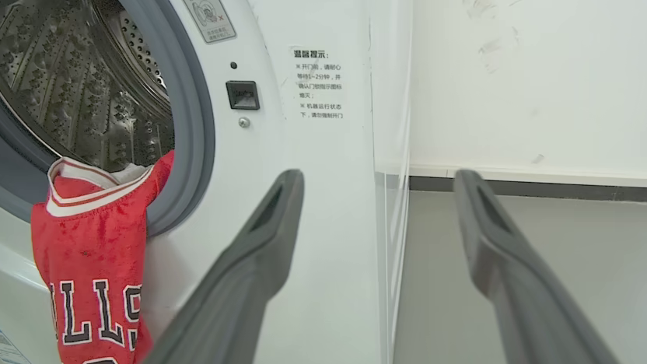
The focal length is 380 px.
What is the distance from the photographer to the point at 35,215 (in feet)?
1.367

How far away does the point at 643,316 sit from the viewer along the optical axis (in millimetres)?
596

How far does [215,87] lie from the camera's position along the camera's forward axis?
0.291m

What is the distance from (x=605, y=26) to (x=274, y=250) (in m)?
0.855

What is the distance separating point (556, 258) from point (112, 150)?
849 mm

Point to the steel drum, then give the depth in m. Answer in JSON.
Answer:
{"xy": [56, 61], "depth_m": 0.654}

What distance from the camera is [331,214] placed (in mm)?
304

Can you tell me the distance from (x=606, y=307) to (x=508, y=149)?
37.5 cm

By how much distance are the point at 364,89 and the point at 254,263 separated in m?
0.181

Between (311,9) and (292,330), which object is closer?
(311,9)

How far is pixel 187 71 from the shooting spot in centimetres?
28.8

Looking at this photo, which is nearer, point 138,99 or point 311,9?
point 311,9

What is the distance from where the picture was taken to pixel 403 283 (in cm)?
72.2

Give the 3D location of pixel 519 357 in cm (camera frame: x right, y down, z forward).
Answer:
(3.5, 3.1, 6.6)

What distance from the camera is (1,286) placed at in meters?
0.501

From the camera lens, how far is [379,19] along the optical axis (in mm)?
243

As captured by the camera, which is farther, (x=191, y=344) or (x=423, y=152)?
(x=423, y=152)

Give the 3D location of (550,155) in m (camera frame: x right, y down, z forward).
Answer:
(0.518, -0.061, 0.817)
